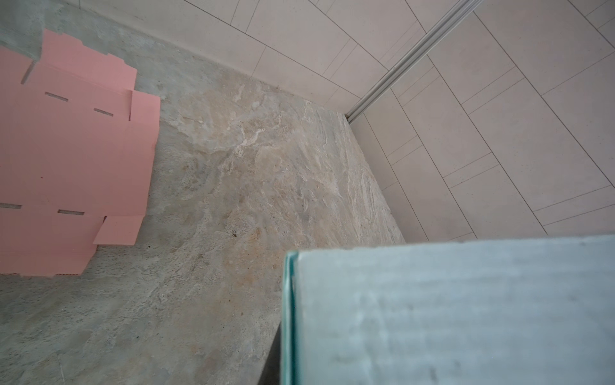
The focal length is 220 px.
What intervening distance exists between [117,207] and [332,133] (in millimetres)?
614

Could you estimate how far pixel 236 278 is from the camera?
31.7 cm

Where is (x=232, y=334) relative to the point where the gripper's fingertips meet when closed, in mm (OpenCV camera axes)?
(-84, 107, 188)

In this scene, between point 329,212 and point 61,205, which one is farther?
point 329,212

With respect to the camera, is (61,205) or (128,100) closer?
(61,205)

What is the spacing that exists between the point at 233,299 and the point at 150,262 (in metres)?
0.12

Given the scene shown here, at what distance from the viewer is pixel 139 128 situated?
31.7cm

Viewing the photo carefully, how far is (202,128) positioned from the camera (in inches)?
15.54

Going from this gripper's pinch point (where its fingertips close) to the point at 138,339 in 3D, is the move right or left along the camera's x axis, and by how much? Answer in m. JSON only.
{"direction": "left", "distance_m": 0.165}

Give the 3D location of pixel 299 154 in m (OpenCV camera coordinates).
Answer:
(0.006, -0.120, 0.549)

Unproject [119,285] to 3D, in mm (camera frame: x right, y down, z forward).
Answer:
(-193, 81, 234)

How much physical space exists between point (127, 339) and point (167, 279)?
0.06m

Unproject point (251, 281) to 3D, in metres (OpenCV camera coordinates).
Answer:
(-0.069, 0.109, 0.329)

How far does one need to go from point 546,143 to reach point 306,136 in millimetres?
604

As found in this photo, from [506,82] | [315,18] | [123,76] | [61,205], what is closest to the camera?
[61,205]

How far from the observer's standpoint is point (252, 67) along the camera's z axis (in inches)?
22.40

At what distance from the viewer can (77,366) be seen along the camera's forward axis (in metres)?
0.19

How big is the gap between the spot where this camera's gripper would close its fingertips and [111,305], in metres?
0.24

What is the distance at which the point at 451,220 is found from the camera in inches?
26.85

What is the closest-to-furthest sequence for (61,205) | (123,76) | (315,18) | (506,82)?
(61,205) → (123,76) → (315,18) → (506,82)

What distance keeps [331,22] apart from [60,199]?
0.63 metres

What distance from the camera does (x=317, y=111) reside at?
0.72 m

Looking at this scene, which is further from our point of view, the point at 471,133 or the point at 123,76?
the point at 471,133

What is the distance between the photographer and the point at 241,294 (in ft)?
1.02

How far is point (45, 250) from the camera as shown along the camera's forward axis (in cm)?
20.9

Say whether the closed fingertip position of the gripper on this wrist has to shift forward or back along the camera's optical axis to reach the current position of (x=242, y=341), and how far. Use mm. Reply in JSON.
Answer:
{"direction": "forward", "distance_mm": 192}

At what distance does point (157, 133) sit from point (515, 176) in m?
0.84
